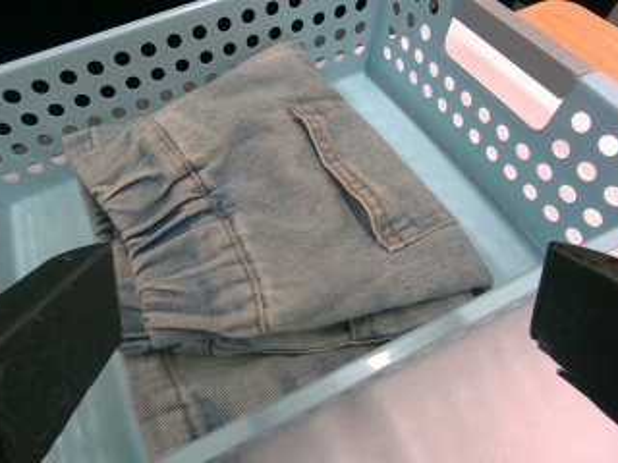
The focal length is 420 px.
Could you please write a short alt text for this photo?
A folded denim garment lies in a light blue plastic basket, with dark gripper fingers at either side of the view.
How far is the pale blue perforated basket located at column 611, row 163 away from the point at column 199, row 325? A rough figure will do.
About 18 cm.
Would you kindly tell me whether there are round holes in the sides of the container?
Yes, there are.
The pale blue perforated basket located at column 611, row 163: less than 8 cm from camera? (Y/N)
N
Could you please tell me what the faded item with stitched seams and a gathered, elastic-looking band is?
It is a folded piece of denim clothing.
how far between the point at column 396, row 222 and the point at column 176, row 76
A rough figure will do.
Roughly 16 cm in a straight line.
